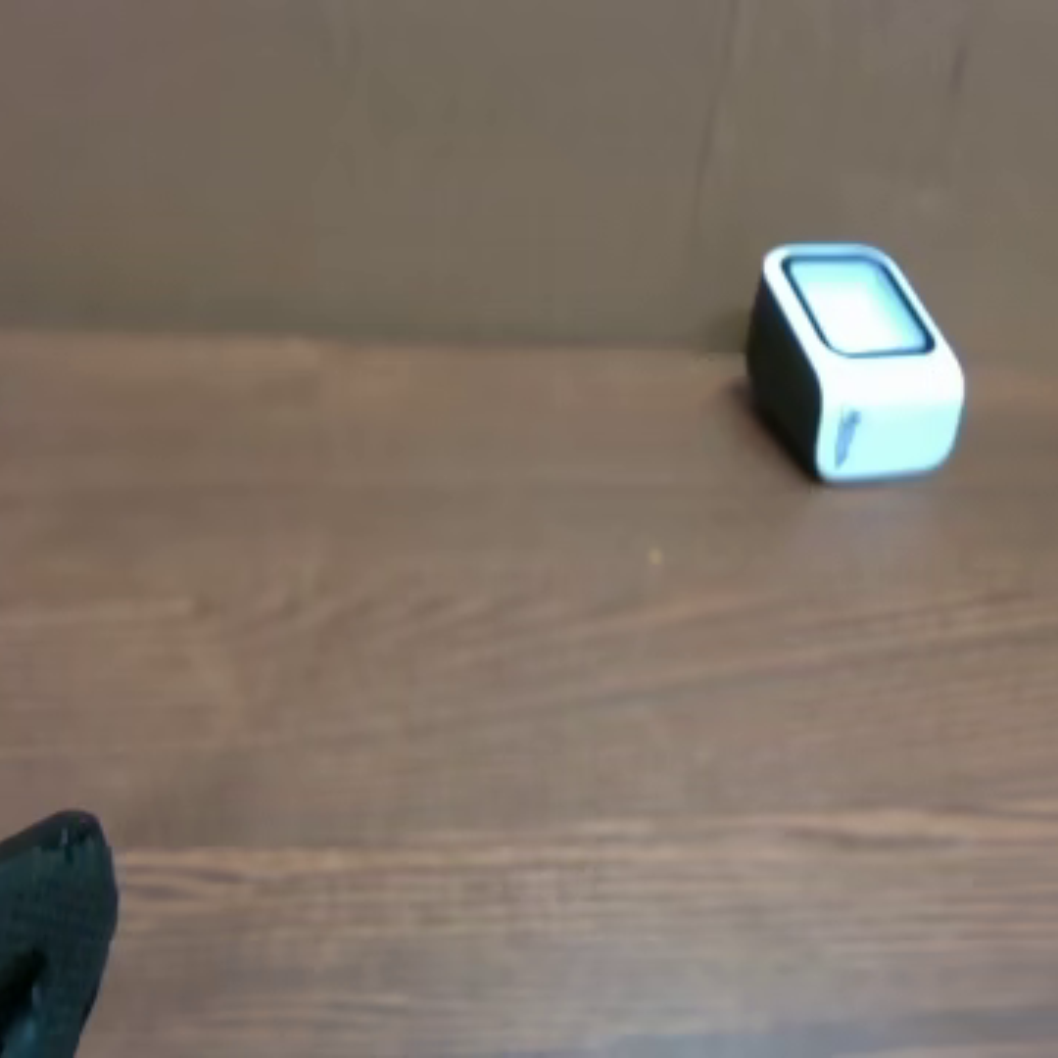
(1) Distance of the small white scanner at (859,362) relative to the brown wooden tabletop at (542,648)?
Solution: It's about 9.2 in.
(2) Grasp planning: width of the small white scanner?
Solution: Somewhere near 4.4 in.
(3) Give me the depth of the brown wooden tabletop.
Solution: The brown wooden tabletop sits about 15.4 in away.
